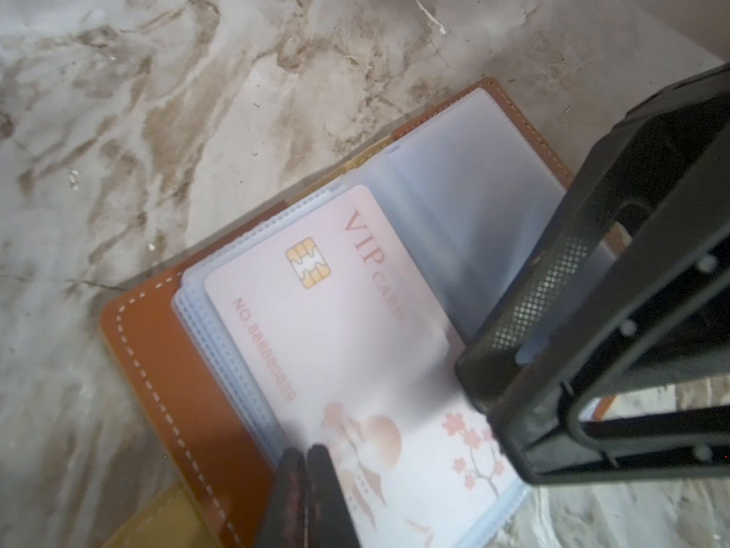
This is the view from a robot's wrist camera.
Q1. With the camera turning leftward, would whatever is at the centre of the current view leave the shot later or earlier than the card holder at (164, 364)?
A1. earlier

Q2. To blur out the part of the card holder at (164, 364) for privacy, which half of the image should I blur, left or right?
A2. left

